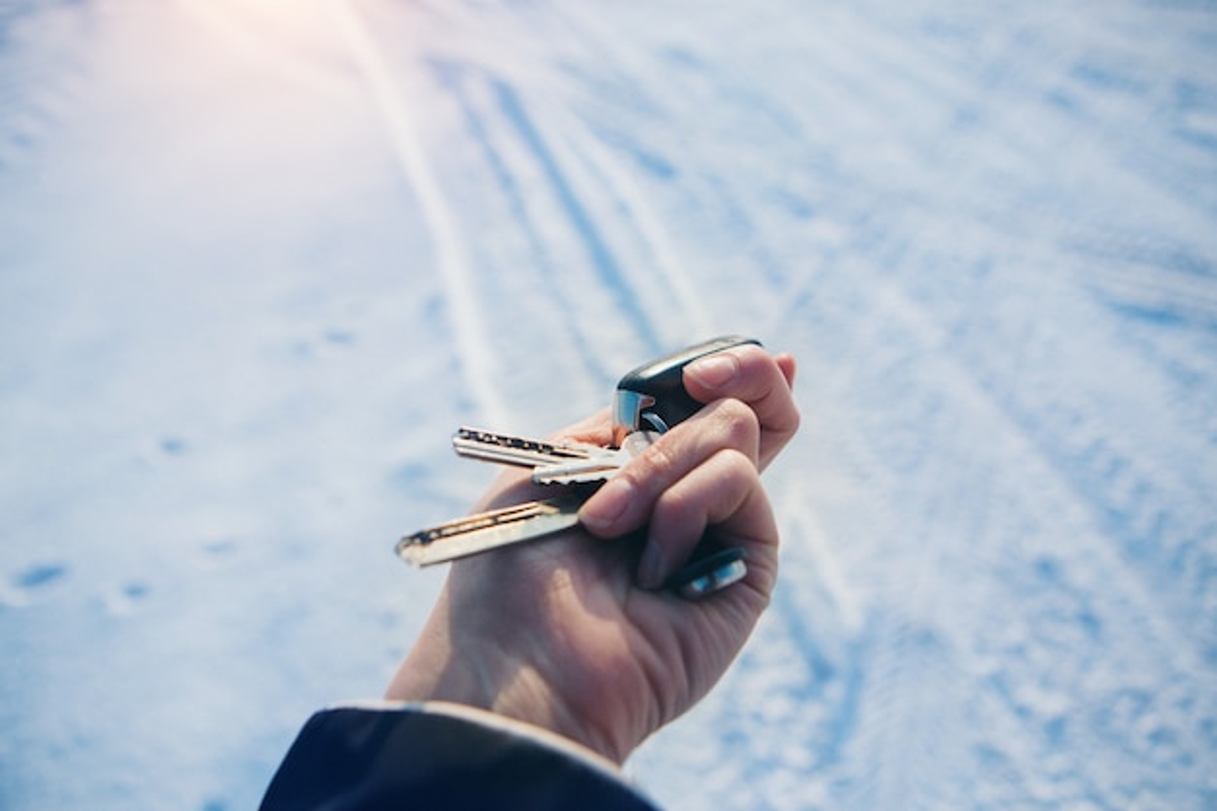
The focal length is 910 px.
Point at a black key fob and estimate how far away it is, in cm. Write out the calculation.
Position in the image: (661, 389)
Opposite edges: (613, 428), (739, 335)
Size in pixels = sqrt((739 - 613)^2 + (428 - 335)^2) = 157 px
Physical size: about 4.2 cm
Depth = focal length * physical size / size in pixels = 910 * 4.2 / 157 = 24.3 cm
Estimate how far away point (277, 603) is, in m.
0.332
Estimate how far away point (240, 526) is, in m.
0.352
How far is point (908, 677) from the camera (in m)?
0.326
